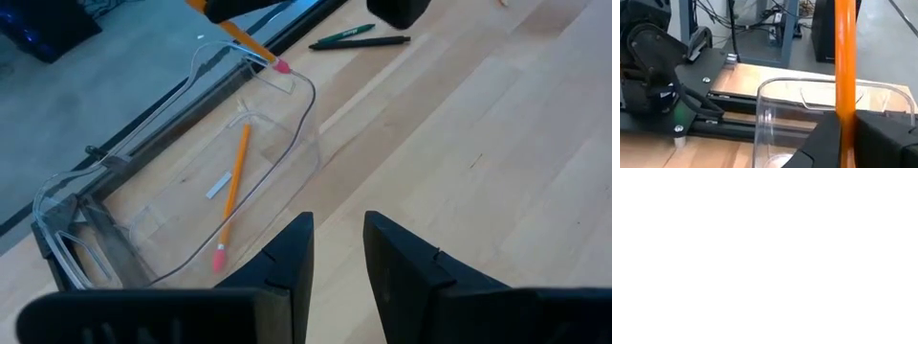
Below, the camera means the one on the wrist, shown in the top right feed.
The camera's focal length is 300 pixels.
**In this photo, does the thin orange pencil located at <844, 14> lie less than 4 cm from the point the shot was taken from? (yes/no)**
no

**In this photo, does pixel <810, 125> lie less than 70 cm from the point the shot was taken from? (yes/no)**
yes

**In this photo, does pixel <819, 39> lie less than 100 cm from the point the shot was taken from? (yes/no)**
no

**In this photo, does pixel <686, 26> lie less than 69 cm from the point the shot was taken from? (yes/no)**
no

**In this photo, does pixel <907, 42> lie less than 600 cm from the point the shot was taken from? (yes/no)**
yes

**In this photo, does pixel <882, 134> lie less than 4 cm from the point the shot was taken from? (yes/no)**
no

